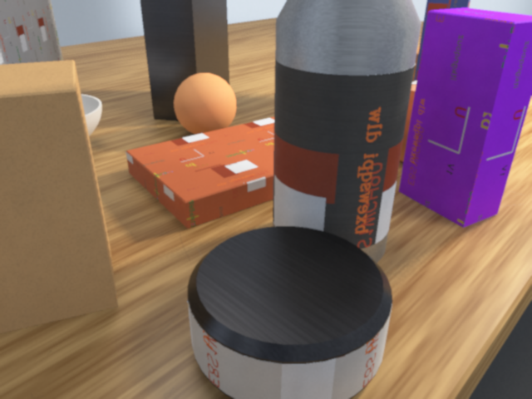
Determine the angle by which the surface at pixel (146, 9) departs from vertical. approx. 0°
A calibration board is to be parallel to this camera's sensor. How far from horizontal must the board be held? approx. 61°
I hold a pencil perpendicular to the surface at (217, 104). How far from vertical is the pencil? approx. 74°
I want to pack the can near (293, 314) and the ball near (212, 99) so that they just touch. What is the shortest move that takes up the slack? approx. 19.5 cm
